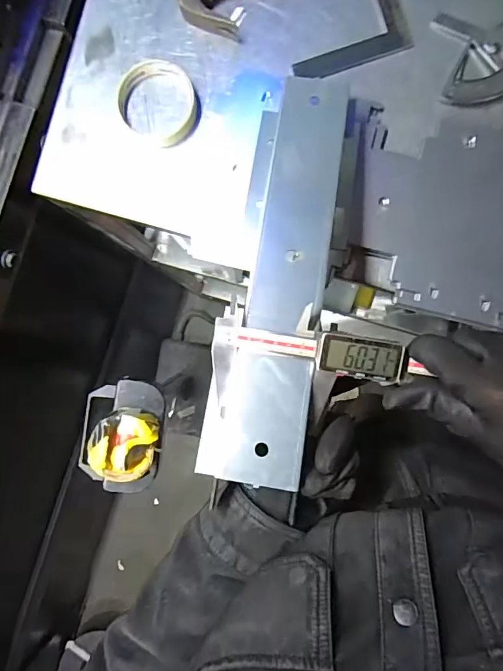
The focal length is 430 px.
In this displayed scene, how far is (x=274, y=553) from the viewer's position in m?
0.32

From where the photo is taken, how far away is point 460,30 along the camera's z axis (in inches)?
17.59

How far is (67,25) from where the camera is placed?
50.4 centimetres

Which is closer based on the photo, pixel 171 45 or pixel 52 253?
pixel 171 45

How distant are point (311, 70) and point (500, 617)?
0.49m

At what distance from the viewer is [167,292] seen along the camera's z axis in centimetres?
123.3

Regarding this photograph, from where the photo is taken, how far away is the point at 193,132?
465mm

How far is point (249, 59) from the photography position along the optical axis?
45.9cm

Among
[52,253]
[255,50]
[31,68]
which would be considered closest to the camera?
[255,50]

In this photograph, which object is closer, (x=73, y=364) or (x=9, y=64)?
(x=9, y=64)

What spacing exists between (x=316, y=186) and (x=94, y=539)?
136.4 cm

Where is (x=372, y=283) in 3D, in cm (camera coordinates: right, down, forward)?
(12.5, -5.4, 45.0)

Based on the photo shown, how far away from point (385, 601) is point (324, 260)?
24.2cm

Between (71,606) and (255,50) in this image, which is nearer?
(255,50)

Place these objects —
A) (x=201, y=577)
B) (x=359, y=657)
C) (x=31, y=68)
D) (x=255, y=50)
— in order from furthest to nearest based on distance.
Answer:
1. (x=31, y=68)
2. (x=255, y=50)
3. (x=201, y=577)
4. (x=359, y=657)

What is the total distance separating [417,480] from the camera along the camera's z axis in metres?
0.41

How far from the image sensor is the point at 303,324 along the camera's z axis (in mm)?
323

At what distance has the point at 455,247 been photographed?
433mm

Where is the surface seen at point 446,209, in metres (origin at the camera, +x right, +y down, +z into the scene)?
(0.195, -0.126, 0.434)

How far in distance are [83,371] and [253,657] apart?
46.05 inches

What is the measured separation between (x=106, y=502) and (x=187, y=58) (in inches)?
51.03

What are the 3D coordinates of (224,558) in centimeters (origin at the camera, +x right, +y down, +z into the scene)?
(-2.0, 16.4, 32.0)

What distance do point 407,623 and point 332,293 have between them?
0.56 meters
